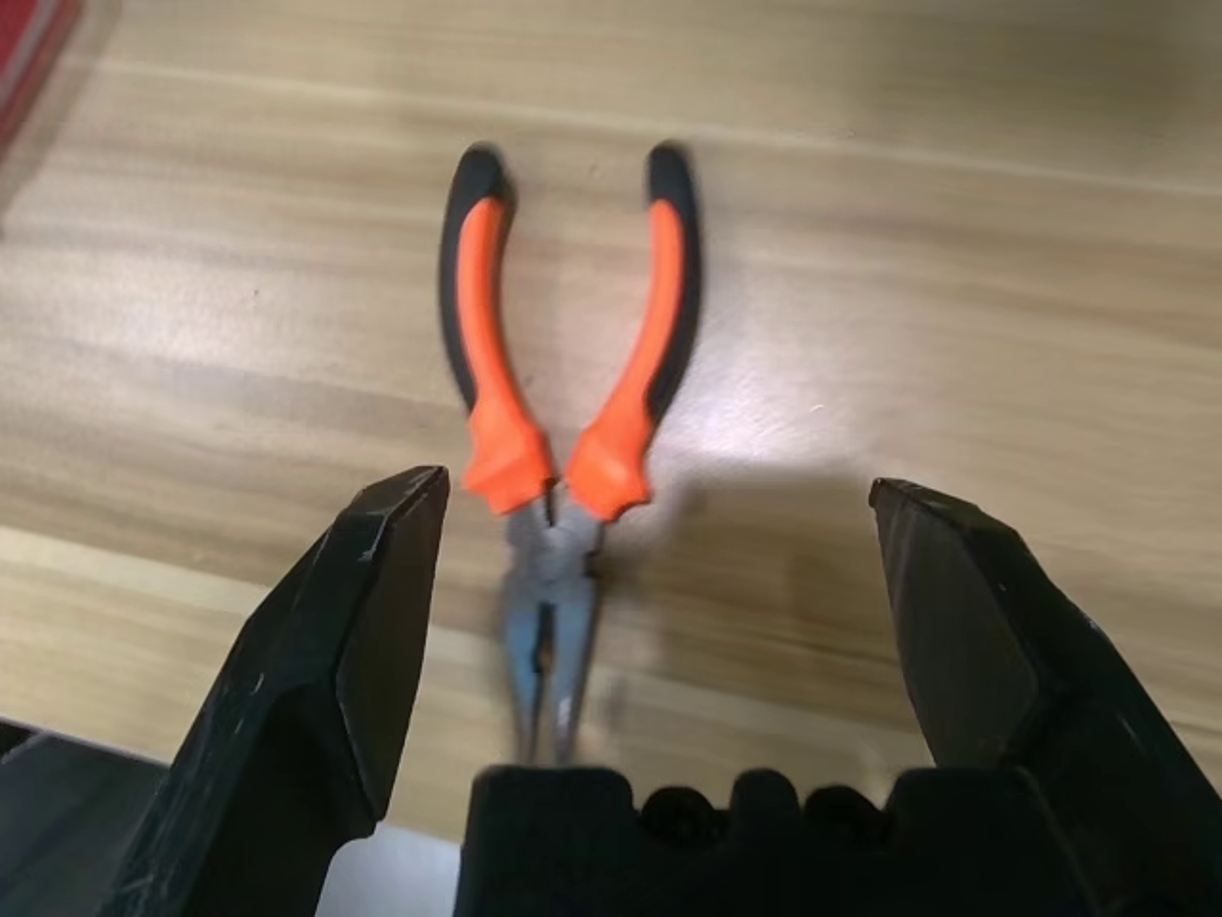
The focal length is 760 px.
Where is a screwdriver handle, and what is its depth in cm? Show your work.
Location: (604, 476)
Edge pixels: (601, 517), (690, 175)
Apparent size = sqrt((690 - 601)^2 + (517 - 175)^2) = 353 px
Physical size ≈ 8.7 cm
Distance from the camera = focal length * physical size / apparent size = 760 * 8.7 / 353 = 18.7 cm
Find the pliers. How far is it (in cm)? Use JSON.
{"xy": [548, 593], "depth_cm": 18.8}
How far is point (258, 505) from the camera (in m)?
0.21
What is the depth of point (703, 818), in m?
0.06
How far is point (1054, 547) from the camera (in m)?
0.17
